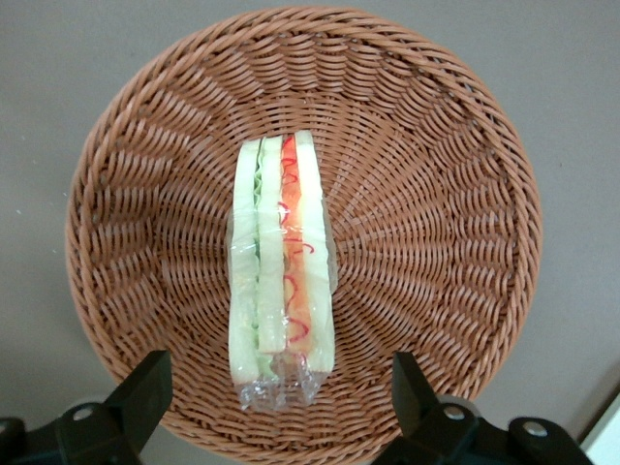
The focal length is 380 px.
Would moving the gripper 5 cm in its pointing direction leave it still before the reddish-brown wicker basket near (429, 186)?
yep
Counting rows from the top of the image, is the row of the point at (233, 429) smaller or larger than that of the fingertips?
larger
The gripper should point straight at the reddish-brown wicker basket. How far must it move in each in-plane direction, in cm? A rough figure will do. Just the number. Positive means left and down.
(-10, -7)
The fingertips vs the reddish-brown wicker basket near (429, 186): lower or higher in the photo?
lower
